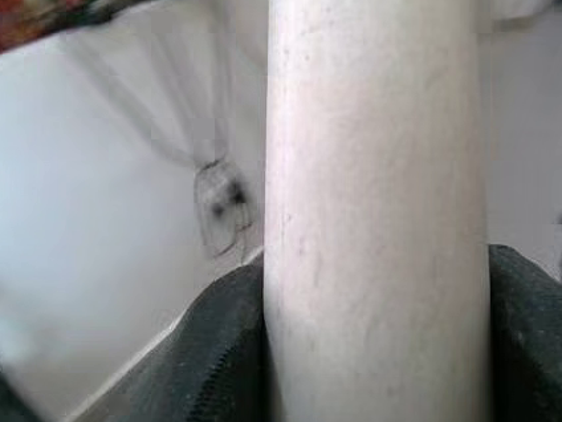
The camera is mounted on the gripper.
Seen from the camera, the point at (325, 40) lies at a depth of 2.9 inches.
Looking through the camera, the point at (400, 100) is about 2.7 inches away.
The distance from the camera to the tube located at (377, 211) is 2.7 inches.
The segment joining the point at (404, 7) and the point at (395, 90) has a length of 0.5 inches.
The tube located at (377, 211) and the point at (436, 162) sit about 0.4 inches from each other.
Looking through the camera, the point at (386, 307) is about 2.7 inches away.
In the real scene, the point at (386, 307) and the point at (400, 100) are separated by 1.1 inches, point to point.
